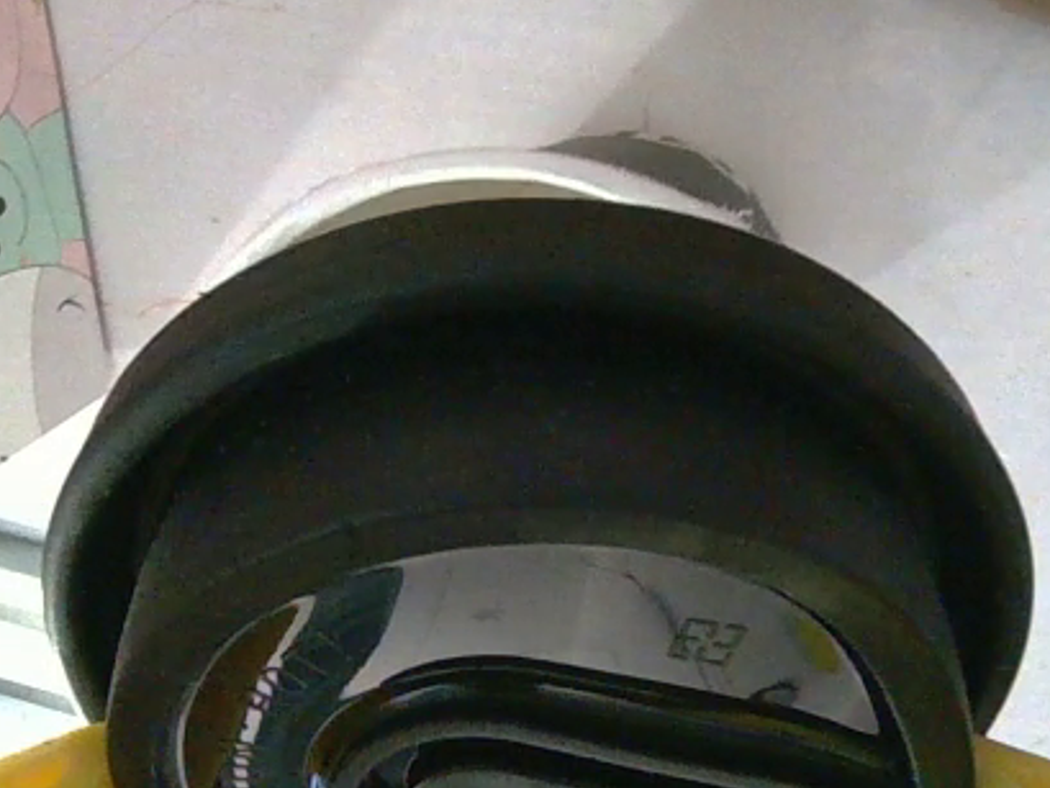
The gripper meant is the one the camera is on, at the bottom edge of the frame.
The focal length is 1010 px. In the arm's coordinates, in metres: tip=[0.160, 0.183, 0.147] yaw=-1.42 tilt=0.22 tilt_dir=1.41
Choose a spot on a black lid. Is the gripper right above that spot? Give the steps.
Black lid: pixel (535, 581)
Where the gripper would land: (543, 784)
Offset right in the image: about 0.001 m
Offset up in the image: about 0.028 m
Image right, in the arm's axes = (cos(yaw), sin(yaw)) = (cos(-1.42), sin(-1.42)) = (0.150, -0.989)
Image up, in the arm's axes = (-sin(yaw), cos(yaw)) = (0.989, 0.150)
Move = offset right * image right + offset up * image up = 0.001 * (0.150, -0.989) + 0.028 * (0.989, 0.150) = (0.028, 0.003) m
New position = tip + move = (0.160, 0.183) + (0.028, 0.003) = (0.188, 0.186) m
Distance to move = sqrt(0.028^2 + 0.003^2) = 0.028 m
Lined up (within 0.02 m)? 0.028 >= 0.02, so no
